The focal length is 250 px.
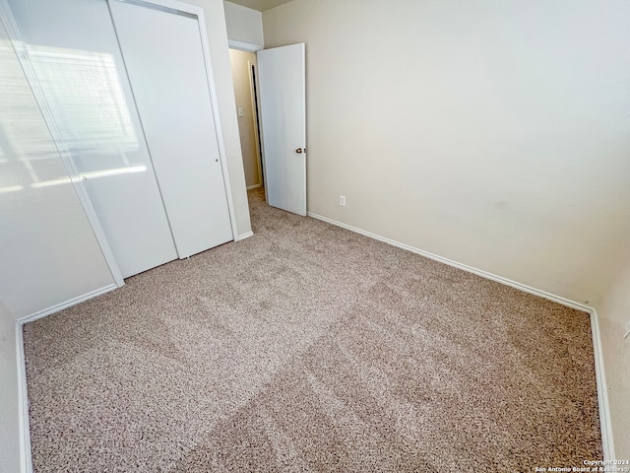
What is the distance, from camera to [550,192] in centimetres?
171

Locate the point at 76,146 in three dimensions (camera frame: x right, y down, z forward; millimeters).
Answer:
(-1625, -613, 1719)

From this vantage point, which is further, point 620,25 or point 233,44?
point 233,44

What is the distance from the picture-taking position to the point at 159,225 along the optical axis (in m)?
2.25

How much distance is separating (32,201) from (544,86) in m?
3.29

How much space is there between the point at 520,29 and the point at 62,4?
277 centimetres

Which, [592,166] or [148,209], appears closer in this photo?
[592,166]

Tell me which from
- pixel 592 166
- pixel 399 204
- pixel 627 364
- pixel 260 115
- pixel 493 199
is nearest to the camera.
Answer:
pixel 627 364

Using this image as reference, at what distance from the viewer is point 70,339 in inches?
62.7

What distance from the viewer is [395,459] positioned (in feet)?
3.44

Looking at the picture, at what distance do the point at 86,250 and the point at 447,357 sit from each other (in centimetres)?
258

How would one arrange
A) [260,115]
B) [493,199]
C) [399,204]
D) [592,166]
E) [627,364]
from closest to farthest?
1. [627,364]
2. [592,166]
3. [493,199]
4. [399,204]
5. [260,115]

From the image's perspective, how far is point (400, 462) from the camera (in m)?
1.04

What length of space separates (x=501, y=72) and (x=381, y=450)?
90.1 inches

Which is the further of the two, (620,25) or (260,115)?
(260,115)

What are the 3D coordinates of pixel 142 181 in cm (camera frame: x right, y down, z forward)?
(-140, -44, 205)

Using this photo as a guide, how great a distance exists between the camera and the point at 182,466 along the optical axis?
1029mm

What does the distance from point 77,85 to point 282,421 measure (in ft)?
7.74

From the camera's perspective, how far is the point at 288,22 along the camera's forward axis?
267 centimetres

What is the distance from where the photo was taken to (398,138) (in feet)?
7.50

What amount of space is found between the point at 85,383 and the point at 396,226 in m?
2.58

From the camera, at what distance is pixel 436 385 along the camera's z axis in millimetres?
1325

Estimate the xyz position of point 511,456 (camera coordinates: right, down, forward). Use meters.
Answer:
(0.82, 0.92, 1.05)
